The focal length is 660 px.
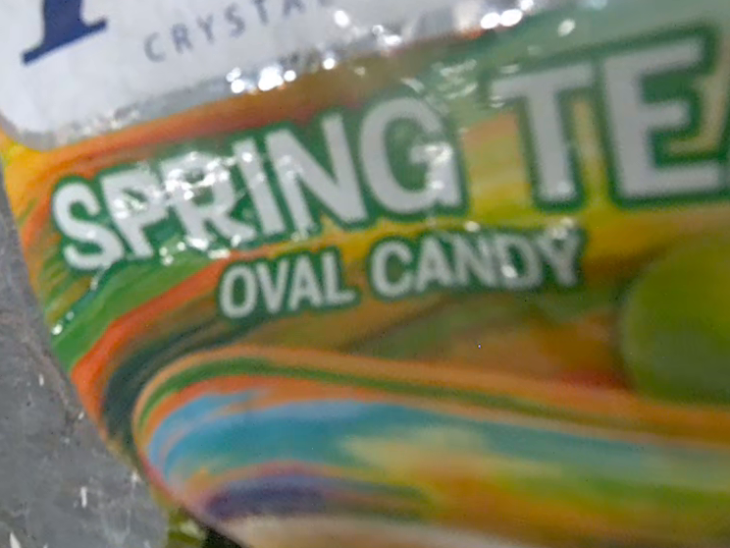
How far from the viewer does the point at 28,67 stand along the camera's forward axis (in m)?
0.07

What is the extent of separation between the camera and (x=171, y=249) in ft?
0.23

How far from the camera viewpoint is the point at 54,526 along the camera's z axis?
137 mm

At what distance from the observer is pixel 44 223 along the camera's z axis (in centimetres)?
7.1

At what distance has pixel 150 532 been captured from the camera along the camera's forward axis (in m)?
0.13

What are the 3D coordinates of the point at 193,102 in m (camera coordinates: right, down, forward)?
(-0.017, -0.016, 0.062)

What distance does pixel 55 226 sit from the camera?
71 mm

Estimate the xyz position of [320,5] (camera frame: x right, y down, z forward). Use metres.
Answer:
(-0.004, -0.023, 0.057)

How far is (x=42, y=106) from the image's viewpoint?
67 mm

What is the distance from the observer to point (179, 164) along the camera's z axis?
0.06 meters

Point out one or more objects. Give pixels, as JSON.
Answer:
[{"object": "green pouch", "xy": [474, 102]}]
